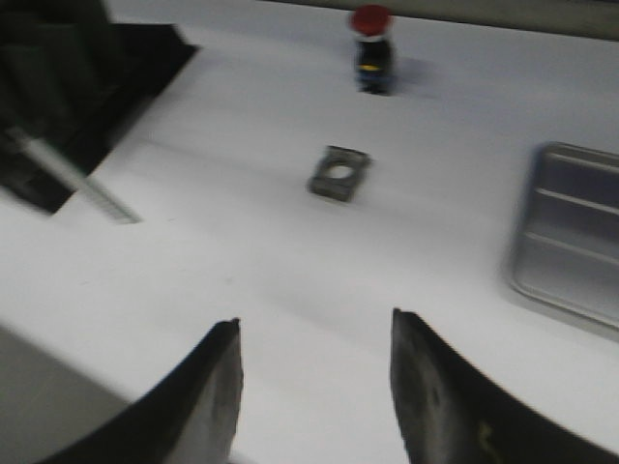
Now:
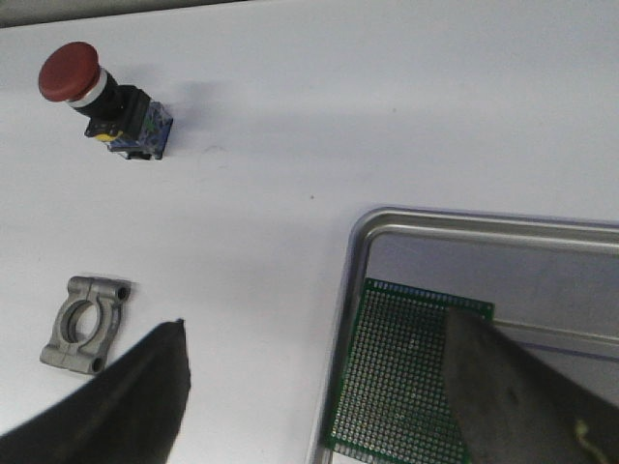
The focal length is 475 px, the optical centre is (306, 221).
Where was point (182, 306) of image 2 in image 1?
[404, 175]
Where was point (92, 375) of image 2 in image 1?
[341, 201]
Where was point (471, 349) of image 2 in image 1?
on the gripper
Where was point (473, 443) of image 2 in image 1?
on the gripper
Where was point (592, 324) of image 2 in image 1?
out of view
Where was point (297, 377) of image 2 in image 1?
[488, 219]
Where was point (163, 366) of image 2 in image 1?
on the gripper
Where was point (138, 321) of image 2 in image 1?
[372, 179]
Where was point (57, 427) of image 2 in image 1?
on the gripper
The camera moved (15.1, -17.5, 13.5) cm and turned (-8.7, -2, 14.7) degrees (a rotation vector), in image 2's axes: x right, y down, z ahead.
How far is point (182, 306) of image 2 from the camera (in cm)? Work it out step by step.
Match in image 1: (404, 175)
Lens distortion: small
With the camera's turn undone = (404, 175) rotated by (8.7, 2, -14.7) degrees = (400, 74)
Parallax in y = 74 - 306 = -232 px
Pixels from centre = 74 - 221 = -147 px
Depth = (focal length * move down - pixels from centre * move ahead) / parallax = (475 * (-17.5) - (-147) * 13.5) / (-232) = (-8312.5 - (-1984.5)) / (-232) = -6328 / (-232) = 27.3 cm
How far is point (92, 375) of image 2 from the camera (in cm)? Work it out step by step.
Match in image 1: (341, 201)
Lens distortion: small
With the camera's turn undone = (341, 201) rotated by (8.7, 2, -14.7) degrees = (343, 118)
Parallax in y = 118 - 375 = -257 px
Pixels from centre = 118 - 221 = -103 px
Depth = (focal length * move down - pixels from centre * move ahead) / parallax = (475 * (-17.5) - (-103) * 13.5) / (-257) = (-8312.5 - (-1390.5)) / (-257) = -6922 / (-257) = 26.9 cm
